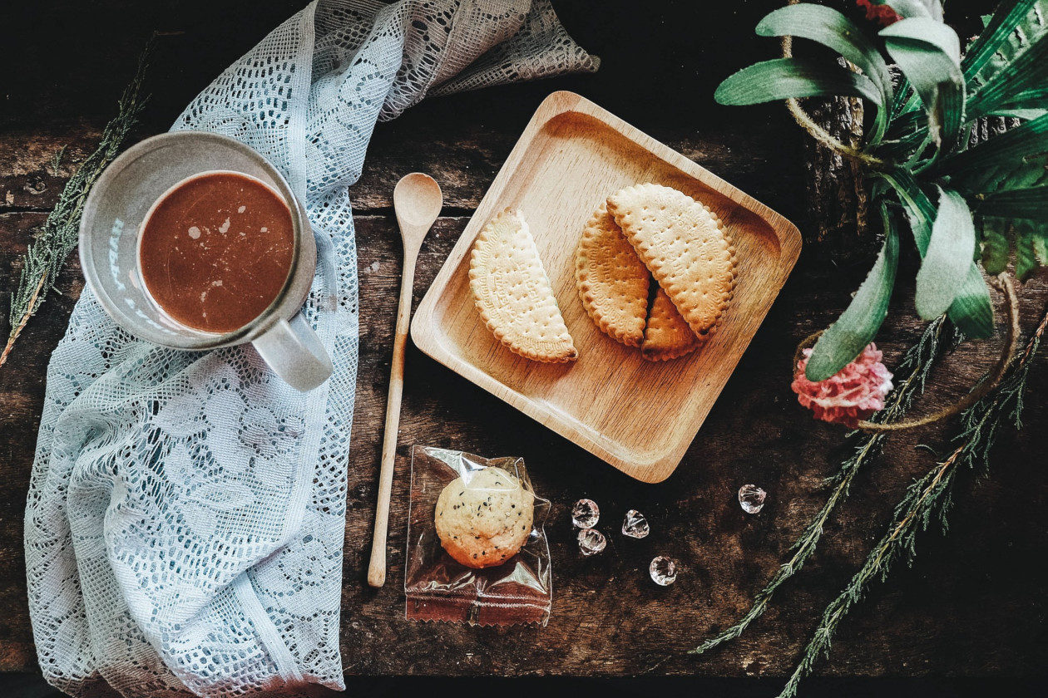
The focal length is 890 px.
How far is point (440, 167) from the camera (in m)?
0.407
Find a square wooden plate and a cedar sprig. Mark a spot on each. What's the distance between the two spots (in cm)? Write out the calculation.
Square wooden plate: pixel (603, 368), depth ≈ 40.2 cm
Cedar sprig: pixel (847, 473), depth ≈ 40.2 cm
Difference across the image ≈ 12.0 cm
Depth difference = 40.2 − 40.2 = 0.0 cm
Total distance = √(difference across the image² + depth difference²) = √(12.0² + 0.0²) = 12.0 cm
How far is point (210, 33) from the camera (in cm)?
40.4
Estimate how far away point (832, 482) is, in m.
0.403
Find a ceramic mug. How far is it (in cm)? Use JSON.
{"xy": [121, 253], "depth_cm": 34.3}
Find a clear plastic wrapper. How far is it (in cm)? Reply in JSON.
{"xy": [458, 580], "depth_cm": 39.8}
